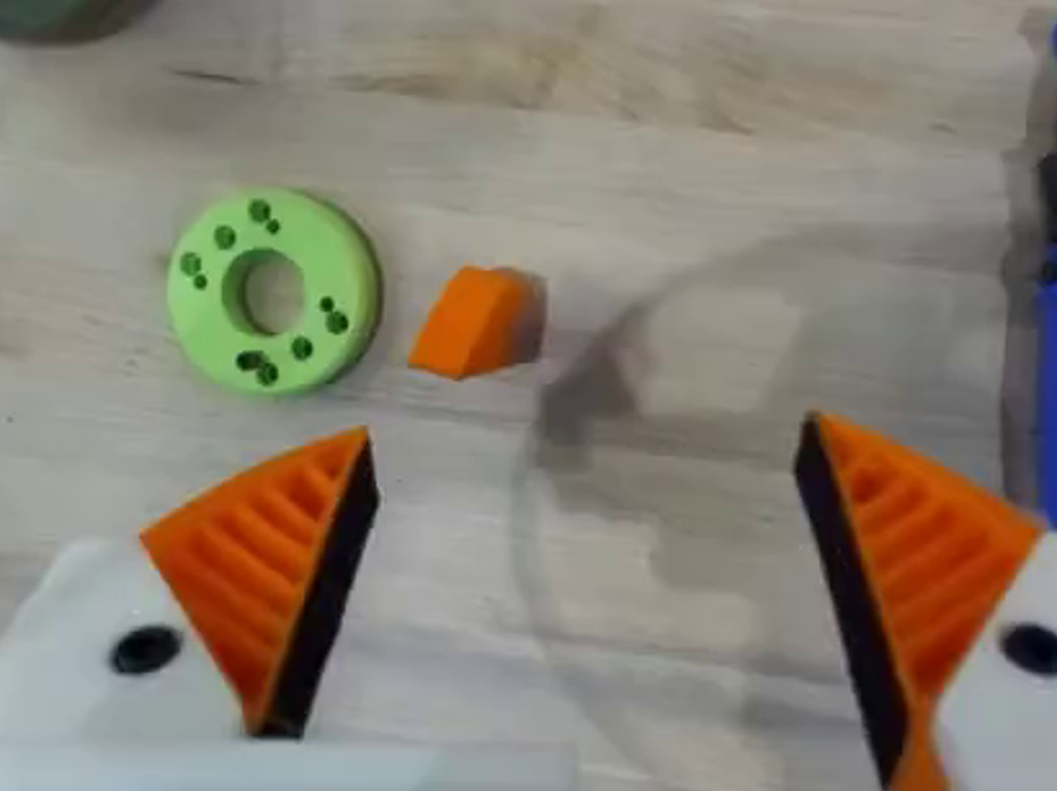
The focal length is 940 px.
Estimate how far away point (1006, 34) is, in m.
0.379
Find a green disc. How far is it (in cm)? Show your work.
Location: (269, 222)
Edges: (168, 293), (377, 293)
Size in the image = 377 − 168 = 209 px
True size ≈ 9.1 cm
Distance from the camera = focal length × true size / size in the image = 940 × 9.1 / 209 = 40.9 cm
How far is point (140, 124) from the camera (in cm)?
42.4
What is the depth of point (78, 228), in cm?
43.1
